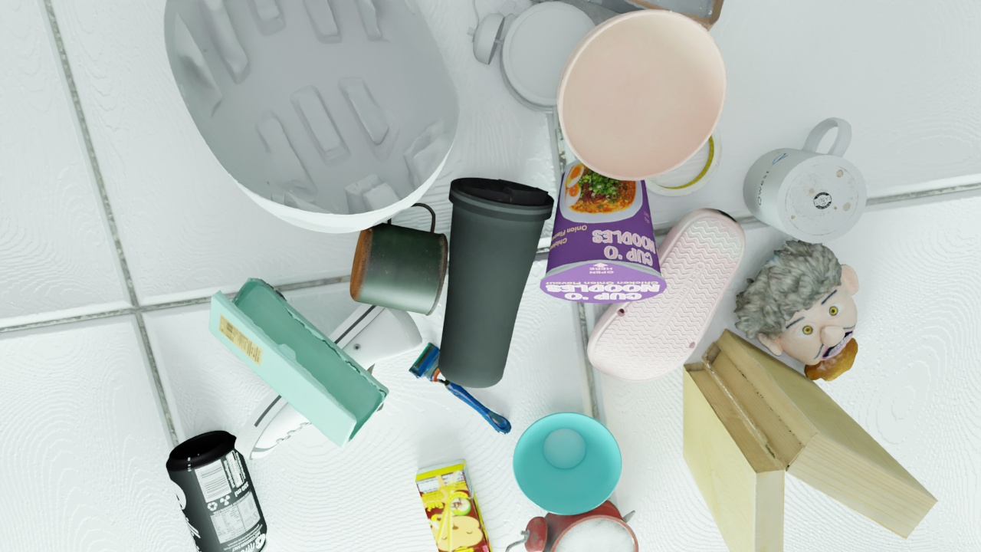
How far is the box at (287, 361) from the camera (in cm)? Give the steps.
Edge pixels: (215, 293), (363, 424)
True span across the line of sight ≈ 19.2 cm
Span in pixels = √((363 − 215)² + (424 − 293)²) = 198 px
Focal length ≈ 700 px
Depth = focal length × true span ÷ span in pixels = 700 × 19.2 ÷ 198 = 67.9 cm
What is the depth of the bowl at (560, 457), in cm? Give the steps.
Edge pixels: (512, 463), (622, 463)
True span across the line of sight ≈ 12.6 cm
Span in pixels = 622 − 512 = 110 px
Depth = focal length × true span ÷ span in pixels = 700 × 12.6 ÷ 110 = 80.2 cm
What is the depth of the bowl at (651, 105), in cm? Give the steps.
Edge pixels: (641, 10), (641, 180)
True span across the line of sight ≈ 15.5 cm
Span in pixels = 180 − 10 = 170 px
Depth = focal length × true span ÷ span in pixels = 700 × 15.5 ÷ 170 = 63.8 cm
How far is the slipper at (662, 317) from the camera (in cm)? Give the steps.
Edge pixels: (737, 222), (613, 377)
True span across the line of sight ≈ 21.3 cm
Span in pixels = √((737 − 613)² + (377 − 222)²) = 198 px
Depth = focal length × true span ÷ span in pixels = 700 × 21.3 ÷ 198 = 75.3 cm
